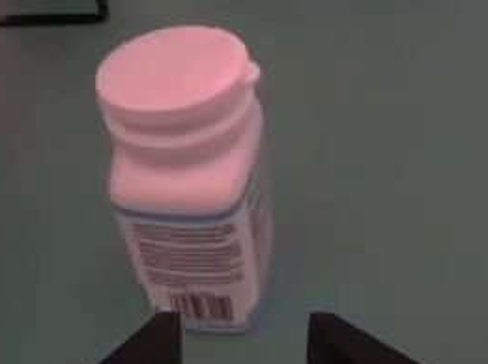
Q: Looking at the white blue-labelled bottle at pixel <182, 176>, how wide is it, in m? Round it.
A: 0.04 metres.
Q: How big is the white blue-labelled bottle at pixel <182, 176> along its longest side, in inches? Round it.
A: 4 inches.
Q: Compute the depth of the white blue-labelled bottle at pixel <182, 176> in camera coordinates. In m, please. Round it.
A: 0.15 metres.
